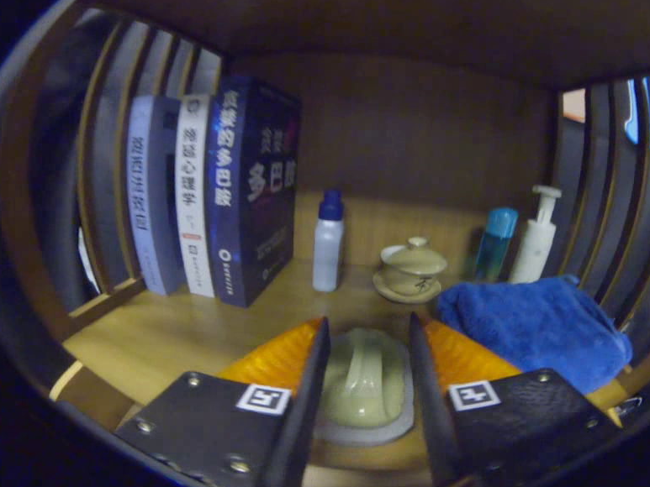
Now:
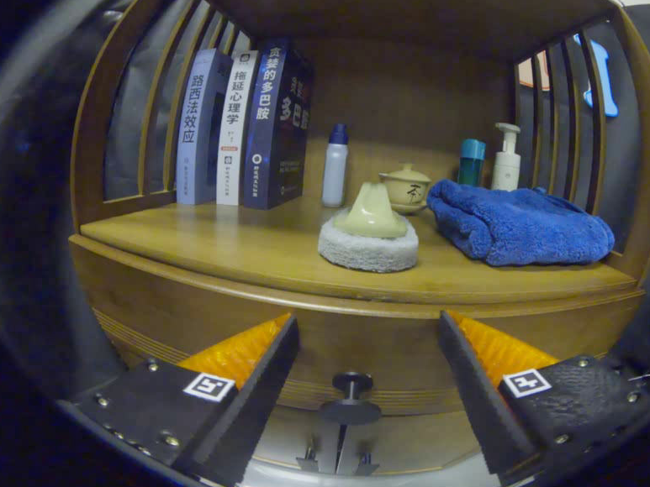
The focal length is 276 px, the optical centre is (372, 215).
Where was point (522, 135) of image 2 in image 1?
[563, 196]
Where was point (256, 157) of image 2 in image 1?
[223, 253]
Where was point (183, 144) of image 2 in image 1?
[137, 229]
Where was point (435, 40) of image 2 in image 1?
[463, 59]
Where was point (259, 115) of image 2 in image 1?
[219, 199]
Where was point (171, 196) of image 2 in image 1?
[140, 284]
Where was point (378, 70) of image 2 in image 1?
[386, 100]
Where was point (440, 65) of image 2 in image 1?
[466, 92]
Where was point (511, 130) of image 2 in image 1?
[550, 195]
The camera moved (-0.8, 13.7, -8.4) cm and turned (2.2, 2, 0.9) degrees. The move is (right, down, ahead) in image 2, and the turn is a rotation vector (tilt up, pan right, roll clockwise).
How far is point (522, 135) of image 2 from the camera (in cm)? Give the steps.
In image 1: (563, 196)
Lens distortion: too large to triangulate
Depth ≈ 42.5 cm
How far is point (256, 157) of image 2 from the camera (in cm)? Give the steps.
In image 1: (223, 253)
Lens distortion: too large to triangulate
Depth ≈ 32.0 cm
